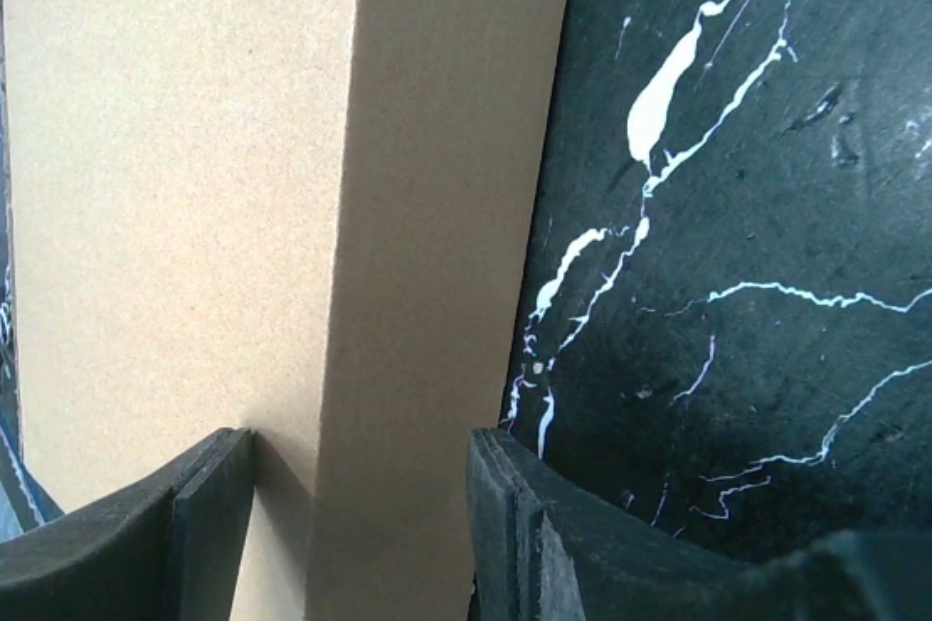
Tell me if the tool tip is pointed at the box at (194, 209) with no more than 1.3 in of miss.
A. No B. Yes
A. No
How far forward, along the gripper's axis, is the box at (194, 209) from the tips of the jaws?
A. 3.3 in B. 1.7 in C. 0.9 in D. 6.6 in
B. 1.7 in
